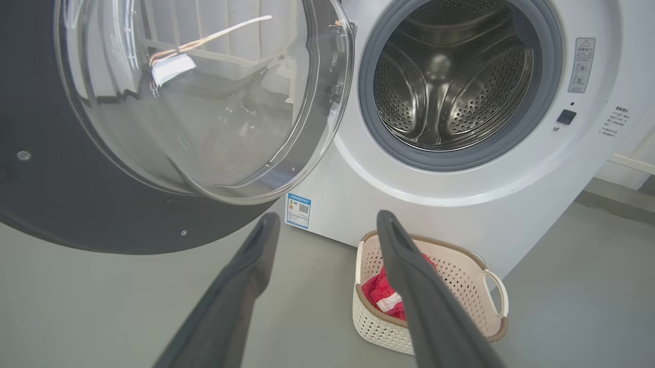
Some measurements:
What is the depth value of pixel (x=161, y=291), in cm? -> 50.7
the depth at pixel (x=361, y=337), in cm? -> 52.8
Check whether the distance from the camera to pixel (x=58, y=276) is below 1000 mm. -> Yes.
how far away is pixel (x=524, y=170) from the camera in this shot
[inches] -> 19.2
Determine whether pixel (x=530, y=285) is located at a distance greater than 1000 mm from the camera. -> No.
